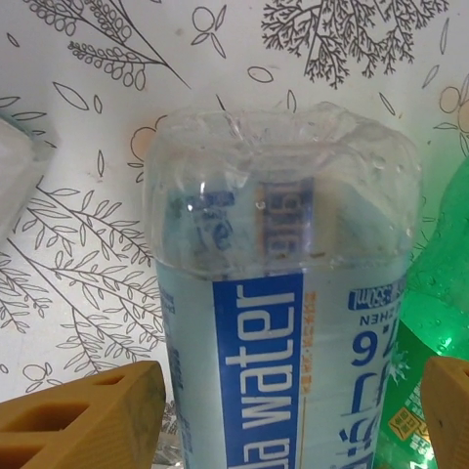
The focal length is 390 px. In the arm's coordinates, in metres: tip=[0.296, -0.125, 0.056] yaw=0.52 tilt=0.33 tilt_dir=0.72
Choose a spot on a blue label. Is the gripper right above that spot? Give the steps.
Blue label: at (260, 412)
Where the gripper would land: (292, 377)
Gap right in the image ≈ -0.010 m
Gap up in the image ≈ -0.001 m
Image right, in the arm's axes = (cos(yaw), sin(yaw)) = (cos(0.52), sin(0.52)) = (0.868, 0.497)
Image up, in the arm's axes = (-sin(yaw), cos(yaw)) = (-0.497, 0.868)
Move = gap right × image right + gap up × image up = -0.010 × (0.868, 0.497) + (-0.001) × (-0.497, 0.868) = (-0.008, -0.006) m
New position = tip + move = (0.296, -0.125) + (-0.008, -0.006) = (0.288, -0.131) m
Distance to move = √((-0.008)² + (-0.006)²) = 0.010 m
Lined up (within 0.02 m)? 0.010 < 0.02, so yes
